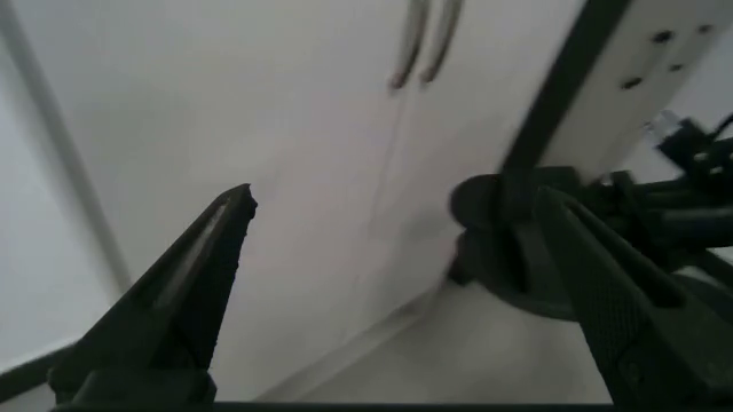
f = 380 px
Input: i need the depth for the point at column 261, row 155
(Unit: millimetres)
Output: Somewhere near 234 mm.
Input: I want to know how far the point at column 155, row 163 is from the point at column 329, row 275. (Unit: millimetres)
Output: About 190 mm.
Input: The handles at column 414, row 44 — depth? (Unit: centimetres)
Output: Maybe 27.9 cm.
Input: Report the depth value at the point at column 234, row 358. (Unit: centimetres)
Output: The camera is 31.1 cm from the point at column 234, row 358.
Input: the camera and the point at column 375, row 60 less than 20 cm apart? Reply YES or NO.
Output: NO
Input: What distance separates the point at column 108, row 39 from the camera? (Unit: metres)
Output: It's 0.155 m away.
